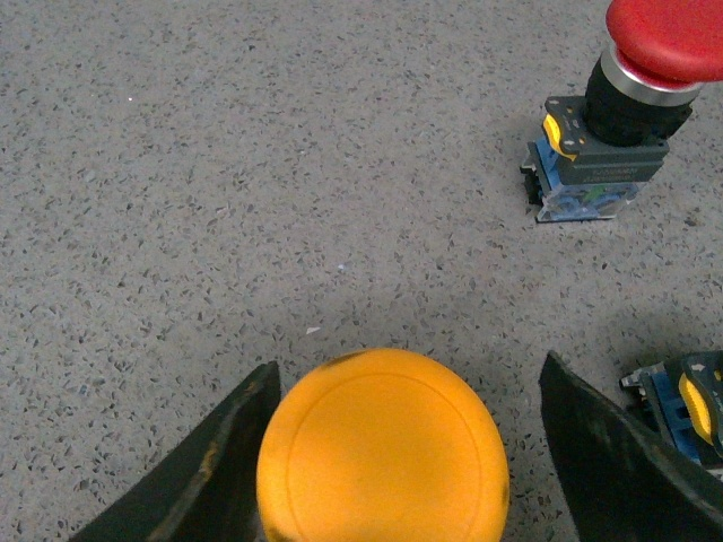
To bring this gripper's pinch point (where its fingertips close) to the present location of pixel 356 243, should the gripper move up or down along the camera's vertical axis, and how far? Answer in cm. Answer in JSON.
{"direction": "up", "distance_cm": 3.4}

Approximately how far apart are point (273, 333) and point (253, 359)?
1.1 centimetres

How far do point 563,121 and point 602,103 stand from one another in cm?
1.5

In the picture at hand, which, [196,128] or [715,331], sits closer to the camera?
[715,331]

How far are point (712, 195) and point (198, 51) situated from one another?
239 millimetres

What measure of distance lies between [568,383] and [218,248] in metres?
0.126

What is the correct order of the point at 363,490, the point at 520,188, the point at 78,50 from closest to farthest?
the point at 363,490 → the point at 520,188 → the point at 78,50

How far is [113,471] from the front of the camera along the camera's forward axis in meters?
0.131

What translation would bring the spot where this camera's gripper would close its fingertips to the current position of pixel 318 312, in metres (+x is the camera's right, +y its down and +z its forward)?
(-0.024, -0.010, 0.054)

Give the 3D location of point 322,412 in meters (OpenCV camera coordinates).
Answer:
(-0.006, 0.021, 0.069)

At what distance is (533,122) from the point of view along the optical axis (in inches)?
7.88

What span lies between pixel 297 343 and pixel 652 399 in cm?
10.8

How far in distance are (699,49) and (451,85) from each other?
0.113 metres

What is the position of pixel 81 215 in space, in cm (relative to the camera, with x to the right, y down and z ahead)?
(-10.8, -2.4, 17.2)

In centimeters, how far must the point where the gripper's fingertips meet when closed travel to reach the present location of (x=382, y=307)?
5.7

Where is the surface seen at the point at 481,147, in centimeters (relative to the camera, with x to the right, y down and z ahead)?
(5.2, -5.6, 19.3)

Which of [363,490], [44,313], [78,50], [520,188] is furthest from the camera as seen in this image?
[78,50]

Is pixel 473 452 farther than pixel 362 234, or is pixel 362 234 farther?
pixel 362 234

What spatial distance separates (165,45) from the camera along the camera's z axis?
0.721 feet

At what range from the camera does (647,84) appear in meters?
0.121

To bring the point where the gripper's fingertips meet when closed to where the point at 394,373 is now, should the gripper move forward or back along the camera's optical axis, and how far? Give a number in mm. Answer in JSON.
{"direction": "back", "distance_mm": 30}

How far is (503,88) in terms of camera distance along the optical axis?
0.210 m

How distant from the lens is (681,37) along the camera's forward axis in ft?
0.370

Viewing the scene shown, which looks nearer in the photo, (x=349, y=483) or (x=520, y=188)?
(x=349, y=483)

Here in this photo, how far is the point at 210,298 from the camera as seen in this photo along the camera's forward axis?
0.157 m

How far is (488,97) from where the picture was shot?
207mm

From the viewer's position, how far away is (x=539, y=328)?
15.5 cm
